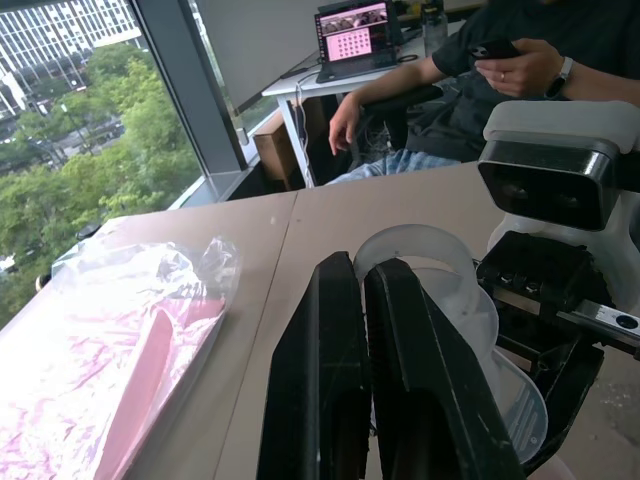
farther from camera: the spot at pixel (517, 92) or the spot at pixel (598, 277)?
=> the spot at pixel (517, 92)
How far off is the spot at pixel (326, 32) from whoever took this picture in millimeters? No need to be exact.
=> approx. 1079 mm
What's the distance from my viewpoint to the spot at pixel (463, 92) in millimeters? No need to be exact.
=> approx. 917 mm
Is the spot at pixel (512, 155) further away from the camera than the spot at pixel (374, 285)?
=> yep
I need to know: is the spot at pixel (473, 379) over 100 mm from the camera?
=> nope
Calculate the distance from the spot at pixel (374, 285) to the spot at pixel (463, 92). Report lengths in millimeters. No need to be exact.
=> approx. 965 mm
